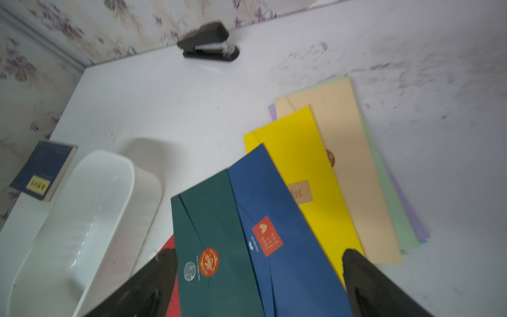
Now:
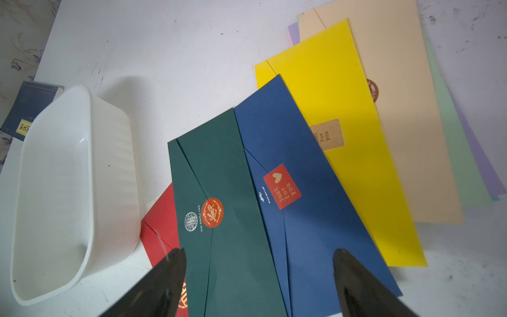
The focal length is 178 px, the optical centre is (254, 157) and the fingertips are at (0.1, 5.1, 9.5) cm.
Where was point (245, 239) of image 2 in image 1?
[237, 285]
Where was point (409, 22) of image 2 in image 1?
[352, 108]
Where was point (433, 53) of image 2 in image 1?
[370, 130]
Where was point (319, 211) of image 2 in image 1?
[298, 256]
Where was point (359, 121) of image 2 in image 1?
[323, 182]
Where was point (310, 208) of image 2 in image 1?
[290, 255]
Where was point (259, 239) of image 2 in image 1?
[249, 285]
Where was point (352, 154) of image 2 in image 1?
[320, 208]
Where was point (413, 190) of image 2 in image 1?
[366, 236]
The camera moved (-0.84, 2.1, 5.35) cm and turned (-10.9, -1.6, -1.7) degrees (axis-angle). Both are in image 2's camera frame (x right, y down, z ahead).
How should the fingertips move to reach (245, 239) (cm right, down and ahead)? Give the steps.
Match in image 1: (237, 285)
Lens distortion: small
With the camera's turn undone = (237, 285) rotated by (10.9, 1.6, 1.7) degrees = (241, 239)
Disparity in x = 241 − 245 = -4 px, too small to triangulate
Depth by eye ≈ 19.0 cm
Right of the camera ≈ -1.1 cm
Down from the camera ≈ 8.2 cm
From the fingertips = (right, down, depth) − fingertips = (-1.1, 8.2, 19.0) − (0.1, 5.1, 9.5) = (-1.2, 3.1, 9.5) cm
Between the fingers? no
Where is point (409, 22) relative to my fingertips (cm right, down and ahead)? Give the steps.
Match in image 1: (352, 108)
Lens distortion: small
With the camera's turn undone = (352, 108) rotated by (10.9, 1.6, 1.7) degrees = (368, 71)
Disparity in y = 71 − 22 = 49 px
Pixels from centre = 71 − 157 = -86 px
Depth = (focal length × move down − pixels from centre × move ahead) ÷ disparity = (178 × 2.1 − (-86) × 5.35) ÷ 49 = (373.8 − (-460.1)) ÷ 49 = 833.9 ÷ 49 = 17.0 cm
Right of the camera ≈ 14.8 cm
Down from the camera ≈ -12.0 cm
From the fingertips = (right, down, depth) − fingertips = (14.8, -12.0, 17.0) − (0.1, 5.1, 9.5) = (14.7, -17.1, 7.5) cm
Between the fingers? no
